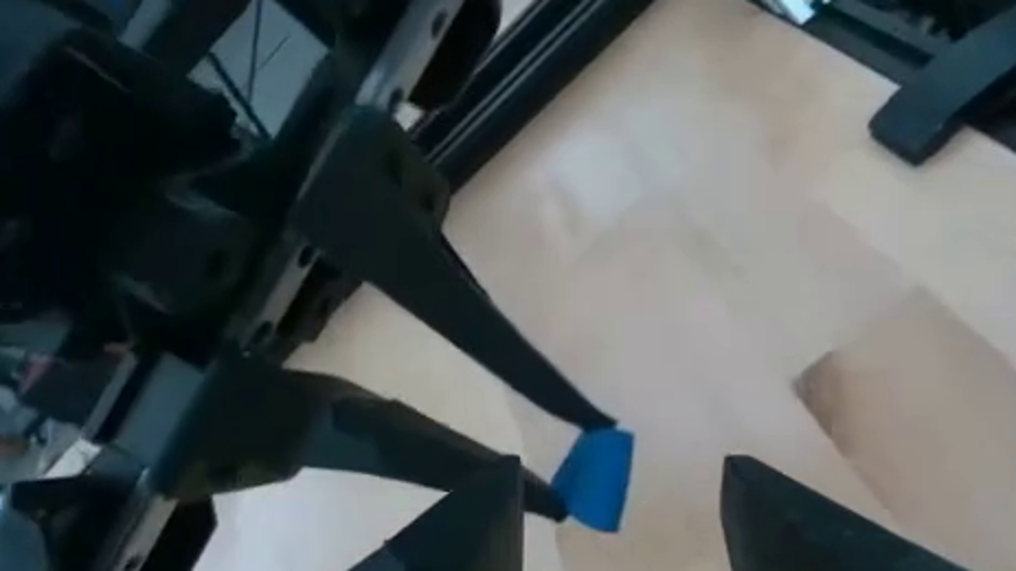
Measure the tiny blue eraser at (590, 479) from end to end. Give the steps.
Physical size ≈ 1.8 cm
Endpoints: (582, 522), (600, 431)
Apparent size = √((600 − 582)² + (522 − 431)²) = 93 px
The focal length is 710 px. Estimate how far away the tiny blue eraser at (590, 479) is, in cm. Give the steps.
Distance = focal length × physical size / apparent size = 710 × 1.8 / 93 = 13.7 cm
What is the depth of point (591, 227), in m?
0.318
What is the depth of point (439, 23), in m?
0.159
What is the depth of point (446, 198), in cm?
17.9
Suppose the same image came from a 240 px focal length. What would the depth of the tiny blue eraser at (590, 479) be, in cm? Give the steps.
Distance = focal length × physical size / apparent size = 240 × 1.8 / 93 = 4.6 cm
